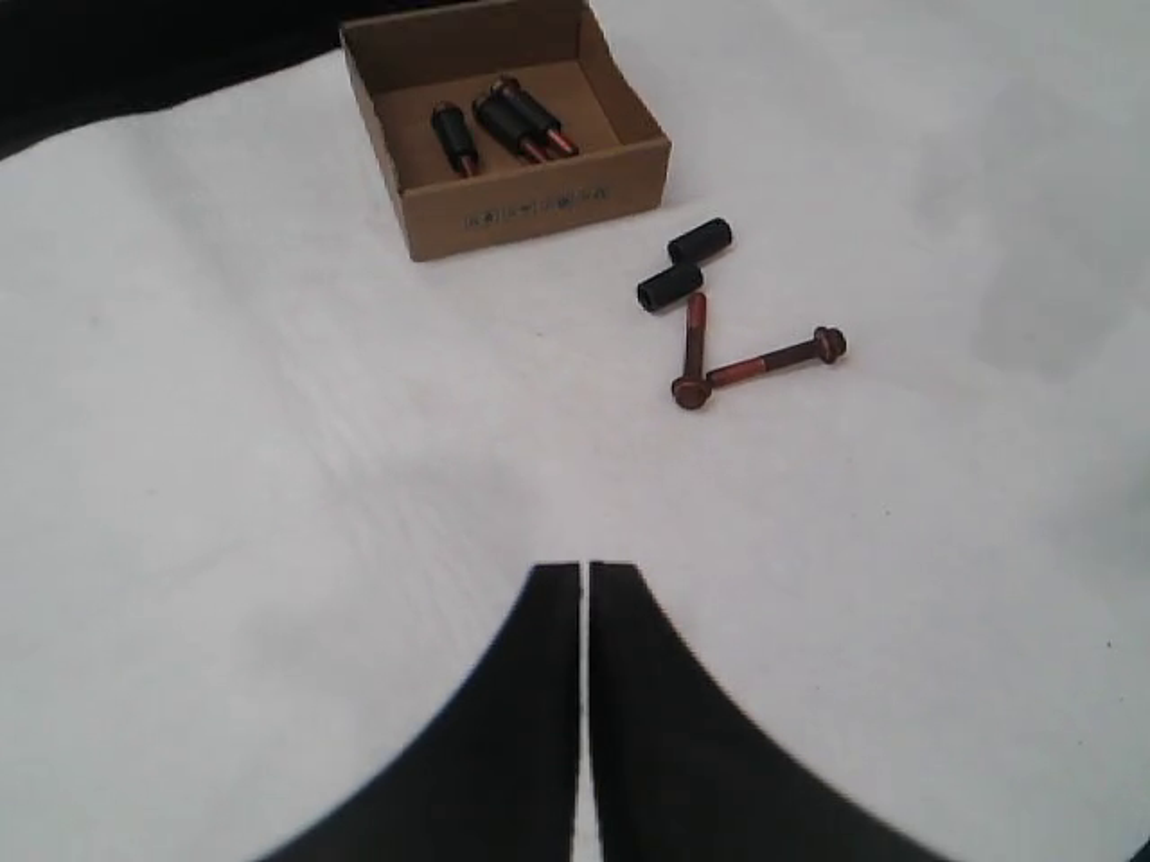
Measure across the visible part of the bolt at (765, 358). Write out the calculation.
Actual span ≈ 6.9 cm
Edge pixels: (712, 370), (845, 341)
Span in the image = √((845 − 712)² + (370 − 341)²) = 136 px
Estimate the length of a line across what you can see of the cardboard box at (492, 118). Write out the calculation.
Actual span ≈ 15.2 cm
Edge pixels: (373, 144), (631, 89)
Span in the image = √((631 − 373)² + (144 − 89)²) = 264 px
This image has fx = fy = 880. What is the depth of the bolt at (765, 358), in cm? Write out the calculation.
Depth = focal length × actual span / span in the image = 880 × 6.9 / 136 = 44.6 cm
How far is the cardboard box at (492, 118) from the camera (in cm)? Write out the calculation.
Depth = focal length × actual span / span in the image = 880 × 15.2 / 264 = 50.7 cm
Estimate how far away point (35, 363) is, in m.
0.438
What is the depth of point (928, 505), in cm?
41.7
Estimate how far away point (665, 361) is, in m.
0.455
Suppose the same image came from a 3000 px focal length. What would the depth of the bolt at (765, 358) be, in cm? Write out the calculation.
Depth = focal length × actual span / span in the image = 3000 × 6.9 / 136 = 152.2 cm
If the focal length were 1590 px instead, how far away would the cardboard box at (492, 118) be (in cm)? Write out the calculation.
Depth = focal length × actual span / span in the image = 1590 × 15.2 / 264 = 91.5 cm
